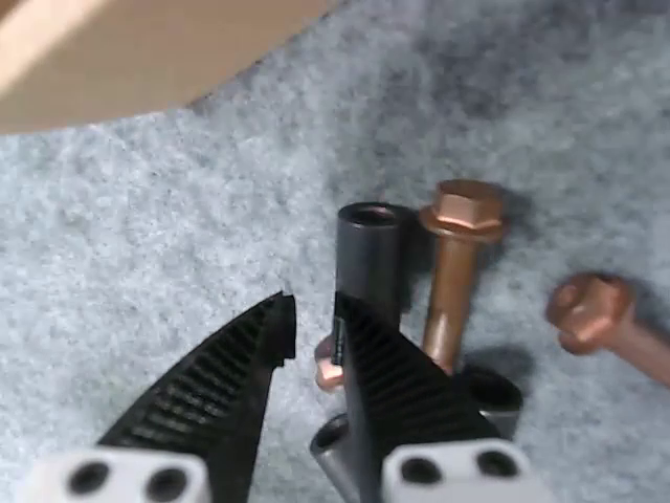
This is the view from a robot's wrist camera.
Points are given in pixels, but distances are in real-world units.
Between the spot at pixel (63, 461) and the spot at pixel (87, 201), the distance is 8 cm.
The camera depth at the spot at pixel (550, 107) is 10 cm.
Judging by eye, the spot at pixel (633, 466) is 12 cm from the camera.
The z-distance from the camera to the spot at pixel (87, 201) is 13 cm.
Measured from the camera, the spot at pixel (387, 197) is 11 cm away.
